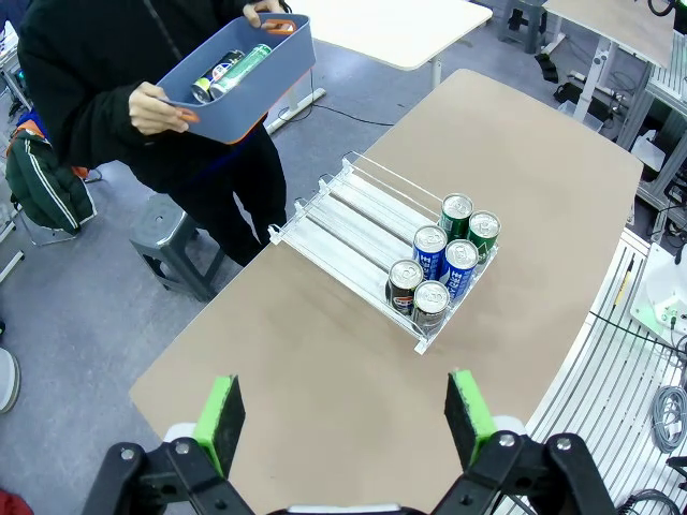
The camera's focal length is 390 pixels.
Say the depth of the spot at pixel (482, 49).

2.52 m

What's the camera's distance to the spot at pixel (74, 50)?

0.50 m

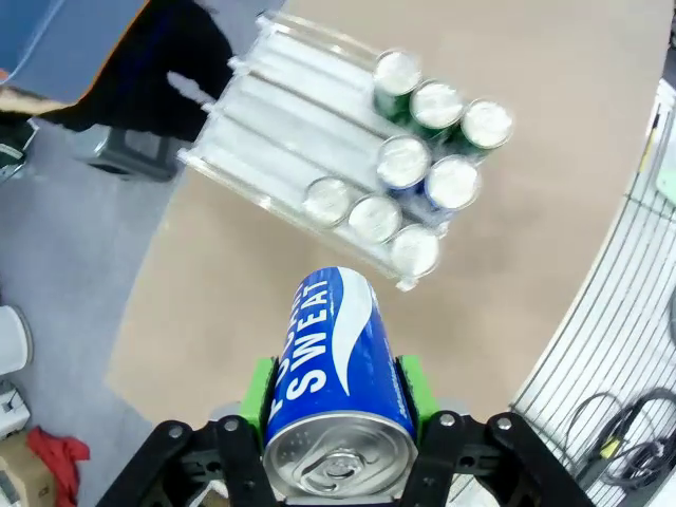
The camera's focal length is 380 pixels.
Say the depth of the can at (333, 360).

0.12 m

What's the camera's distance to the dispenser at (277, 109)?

0.51 m

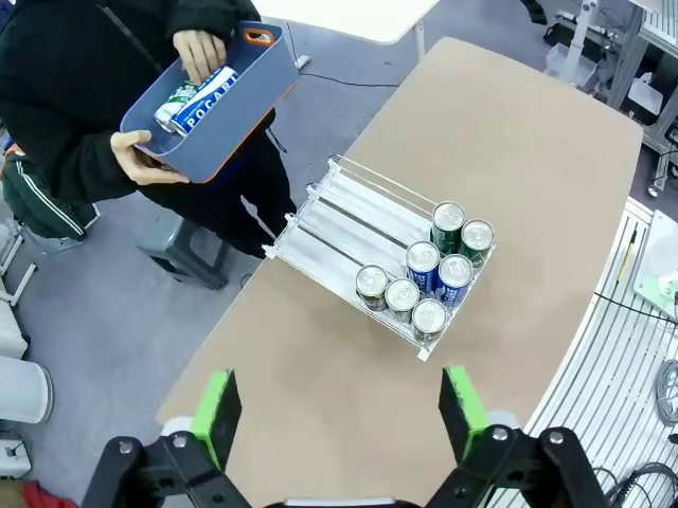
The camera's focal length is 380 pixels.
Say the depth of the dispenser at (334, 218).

0.76 m

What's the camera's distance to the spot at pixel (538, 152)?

0.73 m

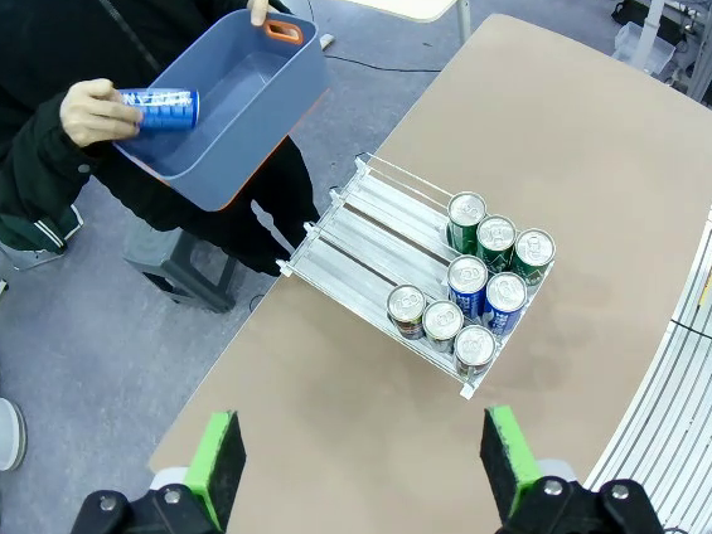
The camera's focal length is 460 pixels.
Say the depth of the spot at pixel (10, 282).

2.16 m

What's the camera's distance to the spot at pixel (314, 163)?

1.98 m

